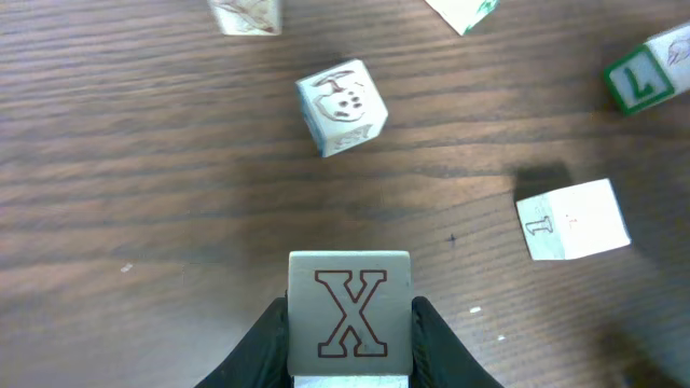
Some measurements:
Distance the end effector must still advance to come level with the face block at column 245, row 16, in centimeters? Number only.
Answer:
13.2
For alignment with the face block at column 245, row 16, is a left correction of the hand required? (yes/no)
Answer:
yes
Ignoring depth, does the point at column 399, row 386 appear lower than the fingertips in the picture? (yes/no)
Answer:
yes
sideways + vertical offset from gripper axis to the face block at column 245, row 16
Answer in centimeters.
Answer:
5.3 left and 7.6 up
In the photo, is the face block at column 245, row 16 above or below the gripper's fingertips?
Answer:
above
